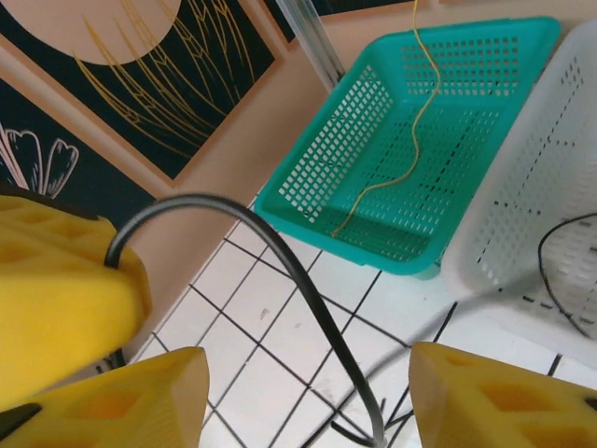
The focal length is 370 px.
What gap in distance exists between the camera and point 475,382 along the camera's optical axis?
0.069 m

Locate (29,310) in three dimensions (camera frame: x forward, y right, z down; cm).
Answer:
(7.4, -5.5, 1.7)

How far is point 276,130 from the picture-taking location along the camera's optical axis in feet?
2.492

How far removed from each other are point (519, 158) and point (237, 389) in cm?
42.3

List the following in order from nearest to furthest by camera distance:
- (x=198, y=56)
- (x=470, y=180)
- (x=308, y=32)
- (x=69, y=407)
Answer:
(x=69, y=407) → (x=470, y=180) → (x=198, y=56) → (x=308, y=32)

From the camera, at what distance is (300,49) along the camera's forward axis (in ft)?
2.434

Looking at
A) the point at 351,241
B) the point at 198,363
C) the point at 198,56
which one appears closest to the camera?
the point at 198,363

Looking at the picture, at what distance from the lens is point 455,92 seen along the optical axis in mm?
542

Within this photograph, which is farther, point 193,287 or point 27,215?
point 193,287

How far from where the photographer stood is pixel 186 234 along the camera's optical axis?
26.98 inches

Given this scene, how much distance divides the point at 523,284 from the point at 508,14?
36.8 centimetres

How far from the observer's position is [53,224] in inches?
4.05

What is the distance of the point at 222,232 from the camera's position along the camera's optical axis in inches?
26.82

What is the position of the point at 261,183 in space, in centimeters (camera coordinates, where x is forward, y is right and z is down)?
(77.1, -7.6, -9.3)

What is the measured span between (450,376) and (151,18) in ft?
2.118

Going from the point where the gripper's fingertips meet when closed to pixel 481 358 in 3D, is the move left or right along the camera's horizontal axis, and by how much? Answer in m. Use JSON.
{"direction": "right", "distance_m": 0.037}

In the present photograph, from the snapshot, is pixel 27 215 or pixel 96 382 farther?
pixel 27 215

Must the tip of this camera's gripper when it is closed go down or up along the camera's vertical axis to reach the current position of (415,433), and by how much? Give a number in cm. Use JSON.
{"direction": "down", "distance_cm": 16.3}

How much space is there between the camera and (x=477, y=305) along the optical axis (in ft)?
0.939

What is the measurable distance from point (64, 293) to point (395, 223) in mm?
450

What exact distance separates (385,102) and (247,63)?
26.7 cm

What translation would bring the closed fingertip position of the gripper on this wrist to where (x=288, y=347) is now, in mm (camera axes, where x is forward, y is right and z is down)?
(381, -14, 120)

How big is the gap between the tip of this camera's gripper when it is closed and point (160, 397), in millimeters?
38

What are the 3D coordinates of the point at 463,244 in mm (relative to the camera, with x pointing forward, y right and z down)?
(319, 143, 14)

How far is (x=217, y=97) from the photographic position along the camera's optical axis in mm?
660

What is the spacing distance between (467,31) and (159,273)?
614mm

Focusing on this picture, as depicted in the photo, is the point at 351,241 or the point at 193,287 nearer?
the point at 351,241
